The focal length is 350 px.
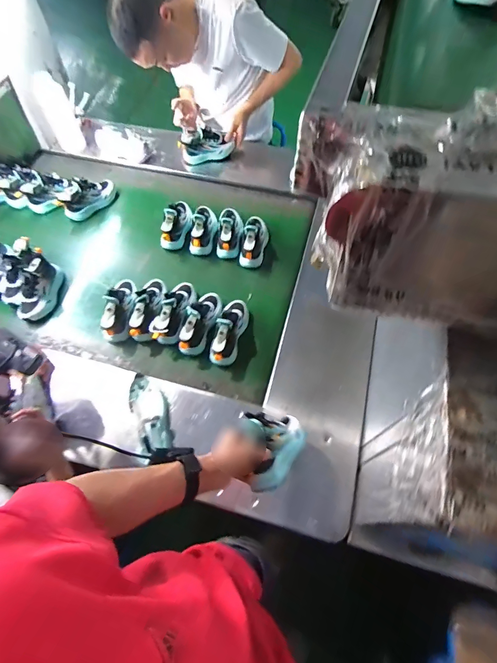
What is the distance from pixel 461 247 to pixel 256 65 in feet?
3.360

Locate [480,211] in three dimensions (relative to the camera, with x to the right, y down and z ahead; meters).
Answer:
(0.382, -0.198, 0.580)

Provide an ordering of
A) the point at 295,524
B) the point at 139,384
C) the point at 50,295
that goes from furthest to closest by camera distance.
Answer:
the point at 50,295 → the point at 139,384 → the point at 295,524

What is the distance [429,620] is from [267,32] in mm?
1920

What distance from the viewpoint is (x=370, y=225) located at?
37.1cm

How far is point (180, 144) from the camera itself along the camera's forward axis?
4.183 ft

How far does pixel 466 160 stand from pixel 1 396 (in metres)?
0.710

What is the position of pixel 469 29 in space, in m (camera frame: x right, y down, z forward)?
(0.334, -0.456, 0.532)

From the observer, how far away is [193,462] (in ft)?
1.685

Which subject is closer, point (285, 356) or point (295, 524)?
point (295, 524)

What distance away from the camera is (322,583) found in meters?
1.322

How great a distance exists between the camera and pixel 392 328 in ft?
2.661

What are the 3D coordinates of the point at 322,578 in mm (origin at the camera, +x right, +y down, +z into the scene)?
(281, 931, 1330)

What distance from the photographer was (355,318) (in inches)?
37.94

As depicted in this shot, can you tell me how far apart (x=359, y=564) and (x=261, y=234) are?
122.9 cm

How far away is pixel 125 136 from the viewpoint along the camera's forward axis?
1.318m

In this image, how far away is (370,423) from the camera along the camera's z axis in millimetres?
828

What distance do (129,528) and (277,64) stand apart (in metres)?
1.398

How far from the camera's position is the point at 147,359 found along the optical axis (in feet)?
3.199

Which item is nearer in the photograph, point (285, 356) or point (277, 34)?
point (285, 356)

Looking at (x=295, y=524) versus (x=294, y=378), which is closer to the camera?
(x=295, y=524)

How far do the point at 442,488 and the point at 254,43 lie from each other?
4.415 ft

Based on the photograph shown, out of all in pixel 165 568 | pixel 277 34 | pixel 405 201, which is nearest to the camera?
pixel 405 201
